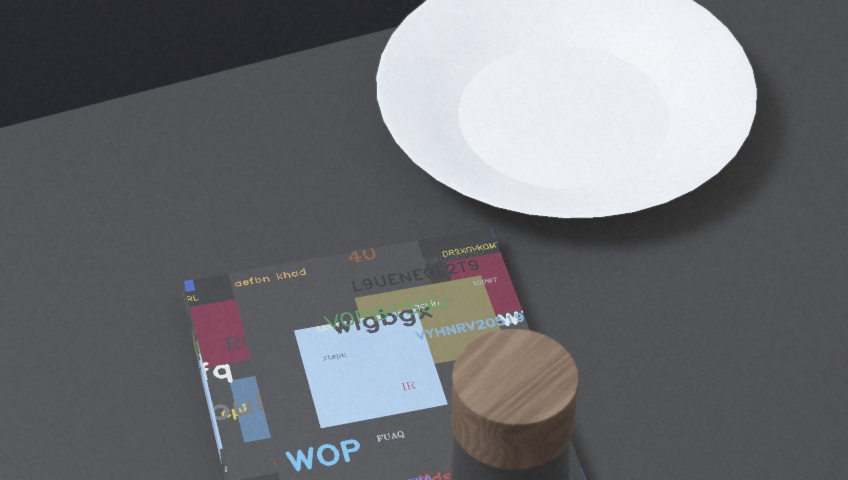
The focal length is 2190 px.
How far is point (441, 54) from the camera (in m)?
1.043
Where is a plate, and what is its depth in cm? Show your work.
Location: (567, 100)
Edges: (380, 109), (755, 109)
Apparent span = 755 - 380 = 375 px
Real span ≈ 17.1 cm
Depth = focal length · real span / apparent span = 2190 · 17.1 / 375 = 99.9 cm
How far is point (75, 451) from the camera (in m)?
0.890
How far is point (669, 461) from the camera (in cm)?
88.7
